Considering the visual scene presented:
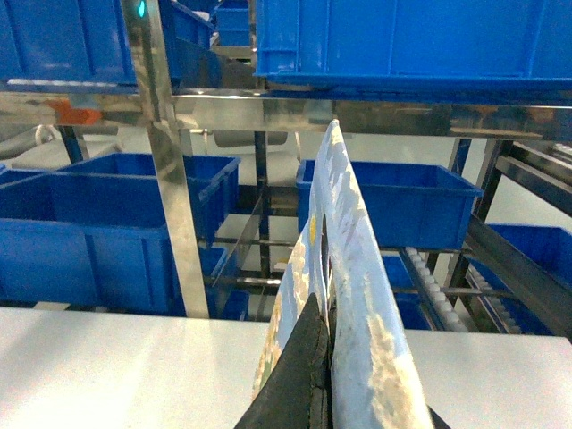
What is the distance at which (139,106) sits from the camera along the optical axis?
389mm

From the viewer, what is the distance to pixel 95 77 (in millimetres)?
648

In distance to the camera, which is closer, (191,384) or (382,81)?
(382,81)

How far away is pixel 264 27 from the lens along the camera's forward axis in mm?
352

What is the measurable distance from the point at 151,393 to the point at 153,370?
0.034 meters

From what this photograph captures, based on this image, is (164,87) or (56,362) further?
(56,362)

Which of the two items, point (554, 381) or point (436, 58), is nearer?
point (436, 58)

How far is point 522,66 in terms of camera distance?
0.349 m

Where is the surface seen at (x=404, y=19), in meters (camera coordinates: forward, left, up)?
(0.342, -0.106, 0.195)

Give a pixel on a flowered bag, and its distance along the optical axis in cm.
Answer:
(344, 259), 8.7 cm

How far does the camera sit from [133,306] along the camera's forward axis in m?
0.645

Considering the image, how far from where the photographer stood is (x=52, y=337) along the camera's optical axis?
21.08 inches

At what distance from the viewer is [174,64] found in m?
0.378

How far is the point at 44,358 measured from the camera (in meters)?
0.505

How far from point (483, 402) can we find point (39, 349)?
2.024ft

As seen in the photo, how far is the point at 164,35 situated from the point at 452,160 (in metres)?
0.977

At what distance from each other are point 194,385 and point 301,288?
1.335 feet

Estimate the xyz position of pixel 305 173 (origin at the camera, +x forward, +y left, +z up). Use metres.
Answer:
(1.039, -0.034, 0.140)
